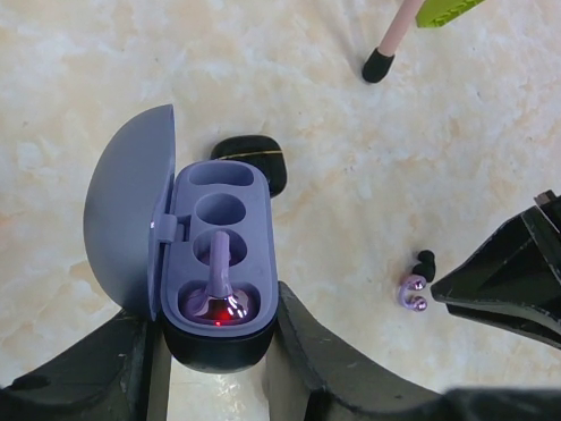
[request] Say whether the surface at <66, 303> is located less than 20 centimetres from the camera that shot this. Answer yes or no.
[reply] no
